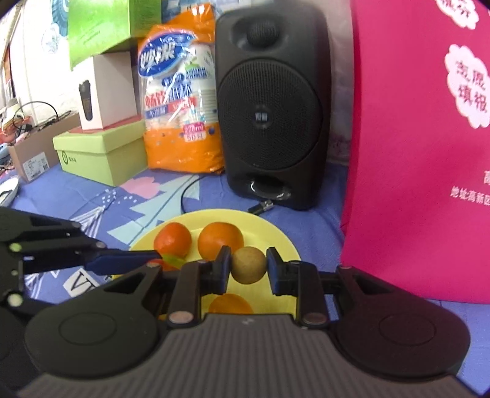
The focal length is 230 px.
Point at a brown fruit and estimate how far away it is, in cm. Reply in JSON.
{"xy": [248, 264], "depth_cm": 12.0}
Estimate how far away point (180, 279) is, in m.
0.079
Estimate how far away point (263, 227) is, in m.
0.226
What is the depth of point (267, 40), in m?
0.185
